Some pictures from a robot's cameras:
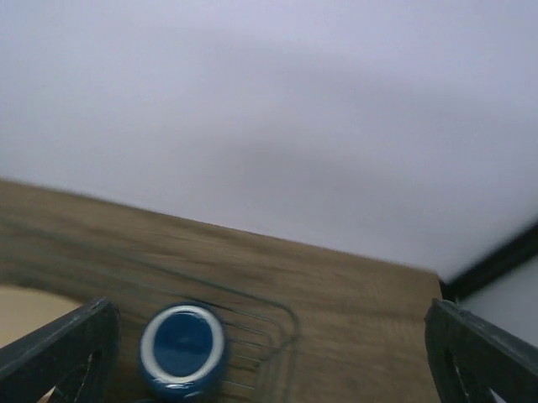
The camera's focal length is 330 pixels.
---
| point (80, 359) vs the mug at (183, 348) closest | Point (80, 359). |
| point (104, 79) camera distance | 35cm. |
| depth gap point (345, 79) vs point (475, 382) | 23cm. |
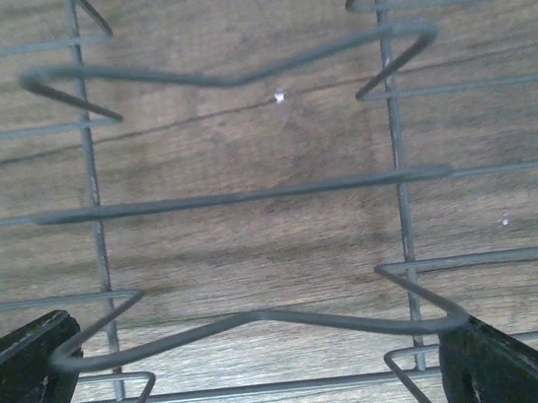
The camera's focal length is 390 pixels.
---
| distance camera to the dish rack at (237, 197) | 16cm. |
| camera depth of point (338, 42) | 15cm. |
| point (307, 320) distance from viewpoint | 16cm. |
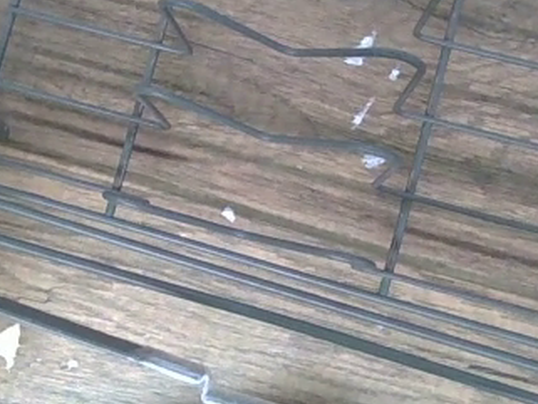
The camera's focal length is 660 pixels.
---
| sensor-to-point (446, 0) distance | 27cm. |
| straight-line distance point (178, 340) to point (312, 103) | 11cm. |
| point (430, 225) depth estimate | 27cm. |
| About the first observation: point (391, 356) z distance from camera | 44cm. |
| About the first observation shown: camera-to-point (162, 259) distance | 47cm. |
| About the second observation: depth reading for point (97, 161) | 15cm. |
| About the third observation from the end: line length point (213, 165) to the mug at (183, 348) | 22cm. |
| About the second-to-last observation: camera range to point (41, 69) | 15cm. |
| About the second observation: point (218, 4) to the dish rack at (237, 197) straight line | 8cm. |
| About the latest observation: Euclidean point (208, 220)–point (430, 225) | 9cm. |
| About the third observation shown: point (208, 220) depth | 27cm. |
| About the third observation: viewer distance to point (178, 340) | 27cm. |
